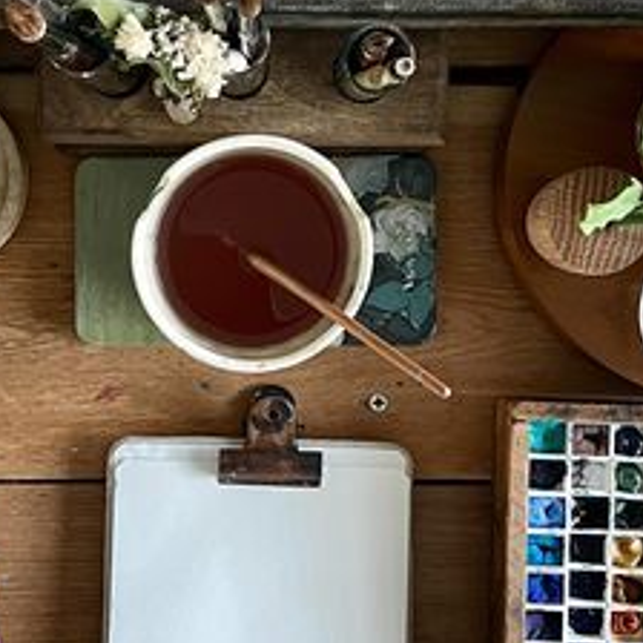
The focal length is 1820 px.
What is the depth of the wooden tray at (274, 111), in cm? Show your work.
Endpoints: (39, 90), (447, 90)
Actual span ≈ 23.4 cm
Apparent span = 447 − 39 = 408 px
Distance = focal length × actual span ÷ apparent span = 1820 × 23.4 ÷ 408 = 104.4 cm
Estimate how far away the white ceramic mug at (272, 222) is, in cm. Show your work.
Endpoints: (130, 255), (374, 255)
Actual span ≈ 13.3 cm
Apparent span = 374 − 130 = 244 px
Distance = focal length × actual span ÷ apparent span = 1820 × 13.3 ÷ 244 = 99.2 cm
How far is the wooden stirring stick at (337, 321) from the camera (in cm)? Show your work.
Endpoints: (238, 251), (451, 397)
Actual span ≈ 13.8 cm
Apparent span = √((451 − 238)² + (397 − 251)²) = 258 px
Distance = focal length × actual span ÷ apparent span = 1820 × 13.8 ÷ 258 = 97.3 cm
